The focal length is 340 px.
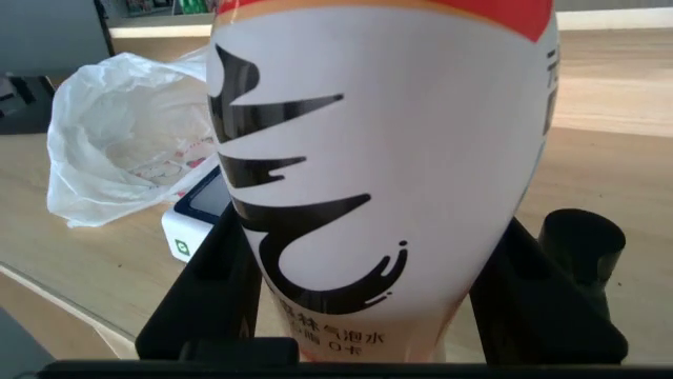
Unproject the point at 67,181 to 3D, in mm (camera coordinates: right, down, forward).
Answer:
(-373, -13, 473)

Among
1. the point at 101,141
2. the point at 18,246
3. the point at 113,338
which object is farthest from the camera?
the point at 101,141

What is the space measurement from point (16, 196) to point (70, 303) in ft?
1.048

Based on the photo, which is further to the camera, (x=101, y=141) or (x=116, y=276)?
(x=101, y=141)

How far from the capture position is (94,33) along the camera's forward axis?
2.263ft

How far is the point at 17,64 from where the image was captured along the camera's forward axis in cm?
74.9

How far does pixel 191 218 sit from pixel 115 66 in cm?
36.5

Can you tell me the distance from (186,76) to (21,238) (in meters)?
0.310

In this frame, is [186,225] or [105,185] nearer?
[186,225]

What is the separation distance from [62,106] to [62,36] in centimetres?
32.1

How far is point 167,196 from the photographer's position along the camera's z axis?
17.88 inches

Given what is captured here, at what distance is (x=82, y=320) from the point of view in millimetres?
336

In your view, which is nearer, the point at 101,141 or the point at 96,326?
the point at 96,326

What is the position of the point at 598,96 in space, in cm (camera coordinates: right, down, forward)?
(35.2, -12.7, 45.6)

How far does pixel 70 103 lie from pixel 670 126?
0.836 metres

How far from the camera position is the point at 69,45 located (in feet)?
2.327

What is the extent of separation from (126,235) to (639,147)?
2.251 feet

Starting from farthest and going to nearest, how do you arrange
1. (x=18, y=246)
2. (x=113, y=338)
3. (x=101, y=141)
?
1. (x=101, y=141)
2. (x=18, y=246)
3. (x=113, y=338)

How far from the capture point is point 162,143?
623 mm

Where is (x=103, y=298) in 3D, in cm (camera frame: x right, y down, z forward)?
(-23.9, 11.1, 35.0)

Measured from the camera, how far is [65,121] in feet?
1.678

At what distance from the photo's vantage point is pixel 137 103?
0.576m

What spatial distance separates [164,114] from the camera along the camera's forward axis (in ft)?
1.983
